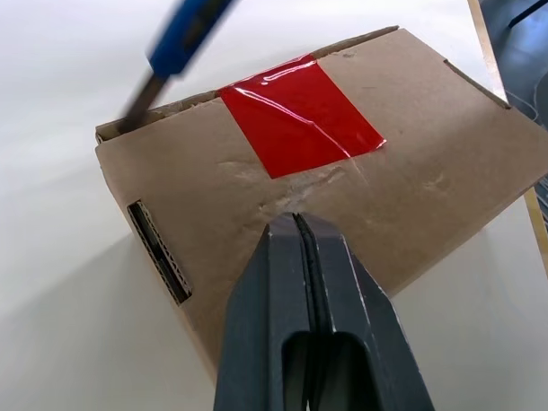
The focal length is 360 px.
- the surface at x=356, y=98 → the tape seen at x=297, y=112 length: 1 inch
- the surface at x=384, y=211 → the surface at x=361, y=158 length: 1 inch
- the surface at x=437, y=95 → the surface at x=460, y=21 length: 8 inches
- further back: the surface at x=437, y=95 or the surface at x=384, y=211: the surface at x=437, y=95
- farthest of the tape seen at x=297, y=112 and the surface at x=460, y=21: the surface at x=460, y=21
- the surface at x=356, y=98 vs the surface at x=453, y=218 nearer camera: the surface at x=453, y=218
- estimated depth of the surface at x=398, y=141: 5 inches
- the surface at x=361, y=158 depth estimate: 5 inches
